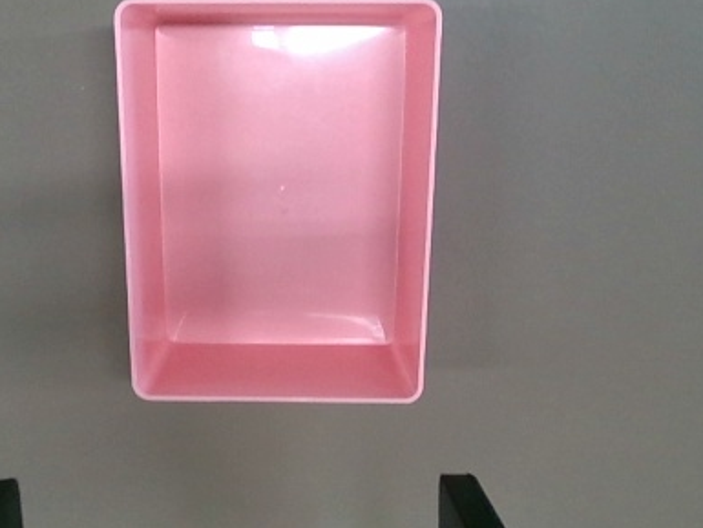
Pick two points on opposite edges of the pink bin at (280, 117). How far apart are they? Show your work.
Real size: about 24.6 cm
Edges: (125, 200), (431, 200)
Size in pixels = 431 - 125 = 306 px
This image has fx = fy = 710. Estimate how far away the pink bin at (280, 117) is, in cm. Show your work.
Distance = focal length * real size / size in pixels = 710 * 24.6 / 306 = 57.1 cm
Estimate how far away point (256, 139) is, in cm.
63.6
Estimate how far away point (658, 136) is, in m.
0.62
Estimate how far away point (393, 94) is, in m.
0.62
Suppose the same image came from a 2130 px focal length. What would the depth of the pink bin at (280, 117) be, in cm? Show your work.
Distance = focal length * real size / size in pixels = 2130 * 24.6 / 306 = 171.2 cm
